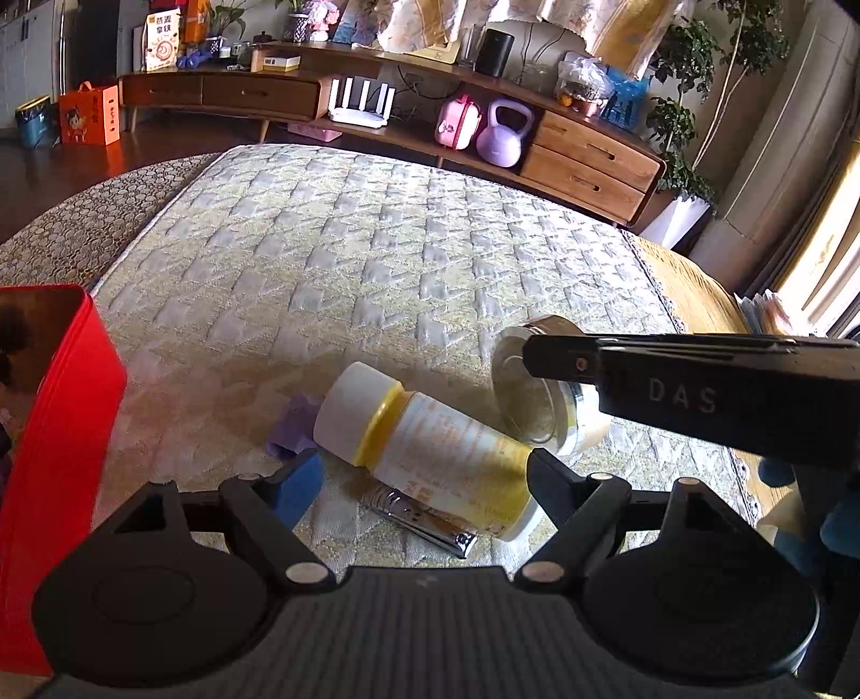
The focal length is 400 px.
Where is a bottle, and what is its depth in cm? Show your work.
Location: (416, 445)
Endpoints: (412, 497), (456, 410)
Apparent size = √((456 - 412)² + (497 - 410)²) = 97 px
True size ≈ 4.2 cm
Distance = focal length · true size / apparent size = 400 · 4.2 / 97 = 17.3 cm
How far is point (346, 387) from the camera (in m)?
0.171
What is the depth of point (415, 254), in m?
0.325
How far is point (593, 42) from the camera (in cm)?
110.1
